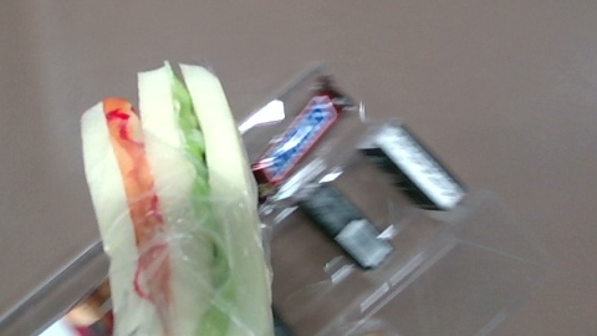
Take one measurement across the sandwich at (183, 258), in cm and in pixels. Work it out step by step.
True span ≈ 3.8 cm
Endpoints: (109, 270), (263, 246)
Apparent span = √((263 - 109)² + (270 - 246)²) = 156 px
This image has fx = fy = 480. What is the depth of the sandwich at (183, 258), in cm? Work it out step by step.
Distance = focal length × true span / apparent span = 480 × 3.8 / 156 = 11.7 cm
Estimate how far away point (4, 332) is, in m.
0.480
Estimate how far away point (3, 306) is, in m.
0.485
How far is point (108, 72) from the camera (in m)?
0.502
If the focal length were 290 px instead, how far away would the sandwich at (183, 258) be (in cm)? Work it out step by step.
Distance = focal length × true span / apparent span = 290 × 3.8 / 156 = 7.1 cm
